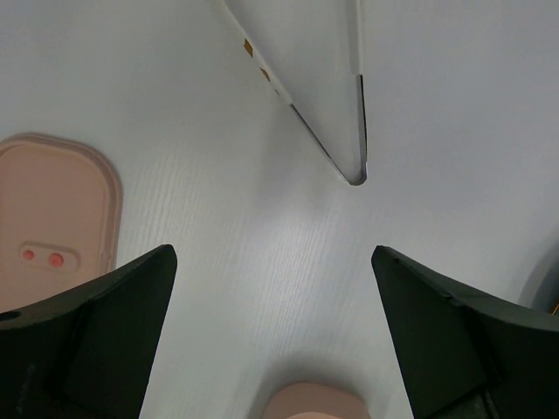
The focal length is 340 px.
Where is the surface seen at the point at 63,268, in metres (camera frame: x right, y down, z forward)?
(-0.175, 0.045, 0.272)

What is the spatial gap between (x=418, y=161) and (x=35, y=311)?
0.259 m

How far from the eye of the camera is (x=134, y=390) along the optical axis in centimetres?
10.8

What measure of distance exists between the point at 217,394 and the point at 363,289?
0.528ft

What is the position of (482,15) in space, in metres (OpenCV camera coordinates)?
(0.148, -0.145, 0.247)

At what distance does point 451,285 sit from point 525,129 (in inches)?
9.20

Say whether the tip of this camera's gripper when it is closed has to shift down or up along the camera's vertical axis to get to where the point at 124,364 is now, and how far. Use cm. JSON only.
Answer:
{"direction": "down", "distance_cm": 2.6}

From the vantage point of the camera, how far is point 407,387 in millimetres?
115

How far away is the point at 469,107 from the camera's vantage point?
260 mm

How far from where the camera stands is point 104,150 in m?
0.257

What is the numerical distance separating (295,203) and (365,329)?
0.128 metres

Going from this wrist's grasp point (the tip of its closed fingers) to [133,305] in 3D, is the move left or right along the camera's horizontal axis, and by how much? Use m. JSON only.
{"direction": "left", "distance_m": 0.045}

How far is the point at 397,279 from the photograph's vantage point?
4.91 inches

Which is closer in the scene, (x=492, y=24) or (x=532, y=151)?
(x=492, y=24)

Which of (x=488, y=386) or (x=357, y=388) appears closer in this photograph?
(x=488, y=386)

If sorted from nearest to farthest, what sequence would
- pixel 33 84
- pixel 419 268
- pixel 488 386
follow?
1. pixel 488 386
2. pixel 419 268
3. pixel 33 84

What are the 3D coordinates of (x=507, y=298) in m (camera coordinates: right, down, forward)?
(0.198, 0.075, 0.294)

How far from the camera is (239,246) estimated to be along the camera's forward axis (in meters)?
0.276

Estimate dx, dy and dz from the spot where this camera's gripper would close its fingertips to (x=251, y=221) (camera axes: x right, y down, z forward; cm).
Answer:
(-2.2, -1.2, 12.3)

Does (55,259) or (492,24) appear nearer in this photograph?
(492,24)

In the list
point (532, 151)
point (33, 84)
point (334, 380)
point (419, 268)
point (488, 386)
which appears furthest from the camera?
point (334, 380)

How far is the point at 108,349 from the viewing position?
0.092 metres

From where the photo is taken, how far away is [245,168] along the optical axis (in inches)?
10.37

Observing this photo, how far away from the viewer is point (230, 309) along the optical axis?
28.7 cm

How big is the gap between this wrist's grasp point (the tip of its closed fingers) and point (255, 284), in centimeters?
14.1

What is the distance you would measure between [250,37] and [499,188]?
229mm

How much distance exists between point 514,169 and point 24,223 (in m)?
0.391
